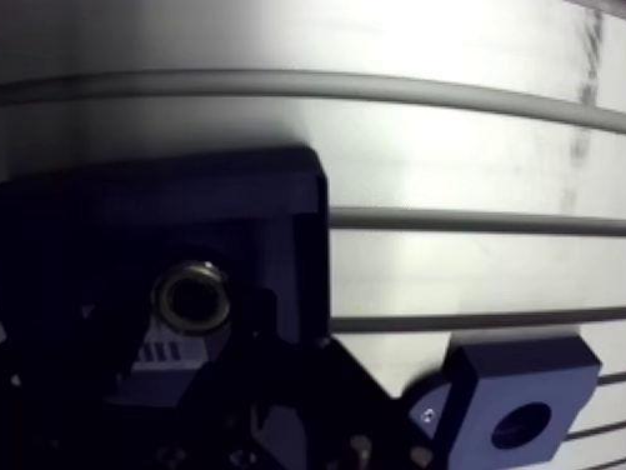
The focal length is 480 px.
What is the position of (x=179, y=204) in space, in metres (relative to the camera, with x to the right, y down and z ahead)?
(-0.041, -0.009, 0.143)

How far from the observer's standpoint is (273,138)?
0.17 m

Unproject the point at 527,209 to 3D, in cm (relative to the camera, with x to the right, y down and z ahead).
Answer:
(9.1, -1.1, 18.9)

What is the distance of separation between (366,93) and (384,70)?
0.038 feet

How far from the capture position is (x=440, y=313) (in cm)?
20.7

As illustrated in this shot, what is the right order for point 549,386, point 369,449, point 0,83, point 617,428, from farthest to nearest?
point 617,428 → point 549,386 → point 0,83 → point 369,449

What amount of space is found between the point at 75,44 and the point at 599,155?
0.702ft

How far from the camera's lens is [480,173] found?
0.591 feet

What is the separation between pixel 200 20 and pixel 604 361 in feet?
0.89

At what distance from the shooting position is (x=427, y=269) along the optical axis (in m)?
0.20

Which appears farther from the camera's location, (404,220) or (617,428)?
(617,428)

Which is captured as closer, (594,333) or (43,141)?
(43,141)

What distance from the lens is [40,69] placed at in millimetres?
145

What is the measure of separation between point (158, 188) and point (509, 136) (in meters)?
0.13

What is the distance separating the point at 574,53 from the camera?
16.1 cm

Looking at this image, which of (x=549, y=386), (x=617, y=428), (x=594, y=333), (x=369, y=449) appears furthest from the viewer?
(x=617, y=428)

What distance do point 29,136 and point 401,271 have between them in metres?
0.16

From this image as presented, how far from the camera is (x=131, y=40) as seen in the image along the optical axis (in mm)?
146

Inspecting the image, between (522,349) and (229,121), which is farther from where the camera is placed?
(522,349)

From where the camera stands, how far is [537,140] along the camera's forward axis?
176 millimetres

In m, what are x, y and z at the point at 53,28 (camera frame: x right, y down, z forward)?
(-0.090, -0.074, 0.139)

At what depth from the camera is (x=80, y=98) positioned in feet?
0.51

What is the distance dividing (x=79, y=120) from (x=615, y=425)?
37.0 cm
